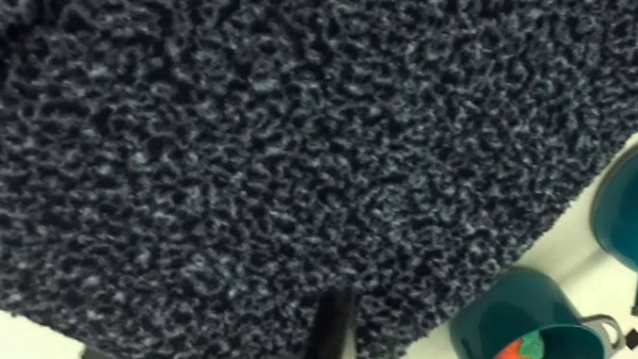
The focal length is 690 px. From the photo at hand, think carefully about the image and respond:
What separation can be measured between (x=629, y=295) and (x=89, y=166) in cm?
49.8

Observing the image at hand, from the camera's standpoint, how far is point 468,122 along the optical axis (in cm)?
41.7

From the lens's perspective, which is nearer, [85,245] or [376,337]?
[85,245]

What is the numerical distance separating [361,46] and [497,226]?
167mm

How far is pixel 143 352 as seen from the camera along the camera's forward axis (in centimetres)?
46.0

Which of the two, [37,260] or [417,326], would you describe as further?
[417,326]

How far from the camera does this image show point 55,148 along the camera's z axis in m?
0.379

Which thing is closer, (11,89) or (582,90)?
(11,89)

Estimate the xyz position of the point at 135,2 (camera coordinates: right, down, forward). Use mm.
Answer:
(-85, -83, 345)

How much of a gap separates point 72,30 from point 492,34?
219mm

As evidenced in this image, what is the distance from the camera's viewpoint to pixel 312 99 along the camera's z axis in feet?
1.277

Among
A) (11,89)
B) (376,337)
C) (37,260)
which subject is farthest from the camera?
(376,337)

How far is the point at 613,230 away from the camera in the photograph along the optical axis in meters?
0.539

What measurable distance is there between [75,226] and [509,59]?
266mm

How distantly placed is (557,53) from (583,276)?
267mm

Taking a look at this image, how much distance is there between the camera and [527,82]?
41.3 centimetres

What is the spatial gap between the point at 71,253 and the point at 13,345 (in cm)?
14.4

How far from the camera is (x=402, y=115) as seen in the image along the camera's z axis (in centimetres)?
40.7

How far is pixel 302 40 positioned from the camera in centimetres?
36.9

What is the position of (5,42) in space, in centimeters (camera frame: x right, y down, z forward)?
(-15.6, -6.8, 37.5)

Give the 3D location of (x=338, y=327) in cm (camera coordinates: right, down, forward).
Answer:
(0.4, 2.9, 13.4)

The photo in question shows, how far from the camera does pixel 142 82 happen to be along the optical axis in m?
0.368

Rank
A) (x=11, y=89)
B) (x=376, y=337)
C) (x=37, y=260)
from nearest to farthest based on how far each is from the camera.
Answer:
(x=11, y=89), (x=37, y=260), (x=376, y=337)
